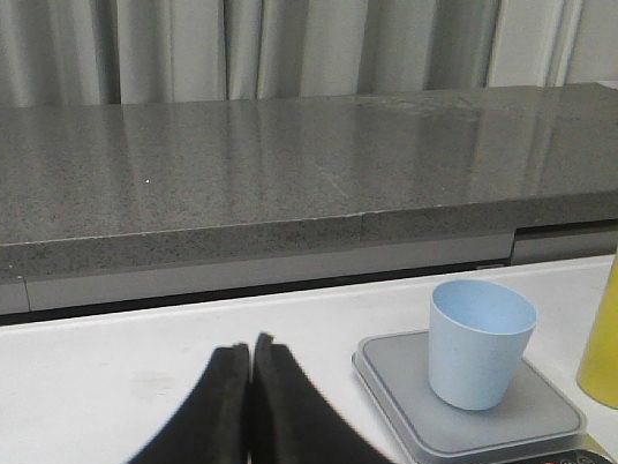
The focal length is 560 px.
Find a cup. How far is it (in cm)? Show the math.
Location: (480, 343)
Edge pixels: (483, 279), (483, 410)
Size in pixels = 410 - 279 = 131 px
Actual size ≈ 10.1 cm
Depth = focal length * actual size / size in pixels = 560 * 10.1 / 131 = 43.2 cm
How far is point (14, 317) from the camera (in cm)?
62.3
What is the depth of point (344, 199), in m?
0.68
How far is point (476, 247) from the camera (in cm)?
72.0
